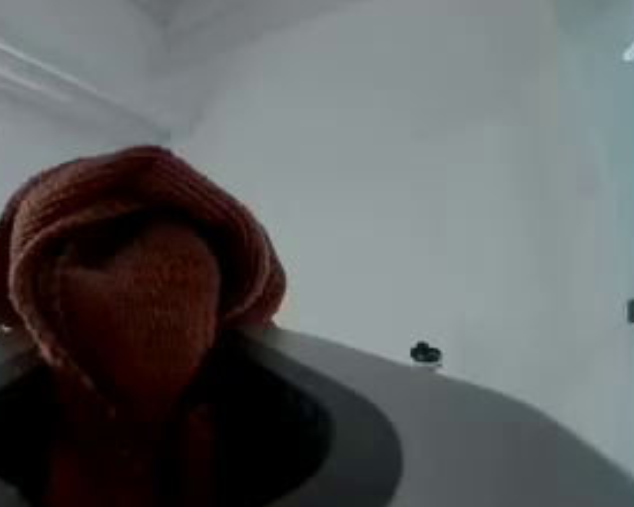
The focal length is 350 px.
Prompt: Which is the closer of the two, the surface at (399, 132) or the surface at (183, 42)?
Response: the surface at (399, 132)

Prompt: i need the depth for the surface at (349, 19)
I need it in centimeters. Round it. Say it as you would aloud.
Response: one hundred seventy-one centimetres

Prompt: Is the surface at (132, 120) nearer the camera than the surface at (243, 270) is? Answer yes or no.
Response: no

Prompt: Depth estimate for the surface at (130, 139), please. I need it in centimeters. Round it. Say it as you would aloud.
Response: one hundred ninety-nine centimetres

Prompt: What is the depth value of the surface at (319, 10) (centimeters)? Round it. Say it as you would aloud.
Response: one hundred seventy-seven centimetres

